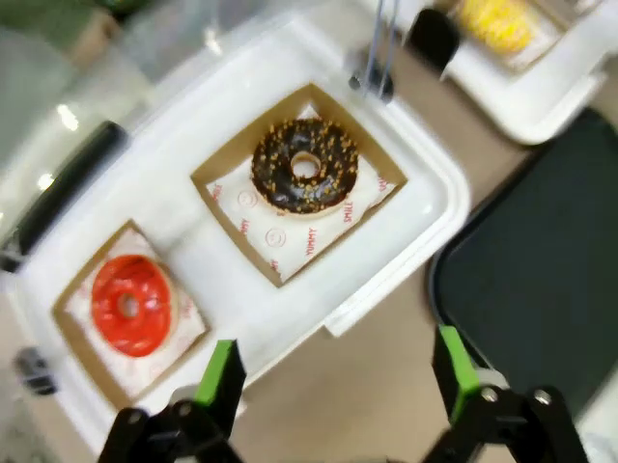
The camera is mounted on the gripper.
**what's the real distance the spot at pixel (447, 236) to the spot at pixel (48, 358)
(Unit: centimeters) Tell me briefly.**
Around 43.1 cm.

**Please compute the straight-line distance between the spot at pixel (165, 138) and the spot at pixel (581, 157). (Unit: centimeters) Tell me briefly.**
About 46.5 cm.

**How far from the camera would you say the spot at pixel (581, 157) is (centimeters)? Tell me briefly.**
The camera is 30.6 cm from the spot at pixel (581, 157).

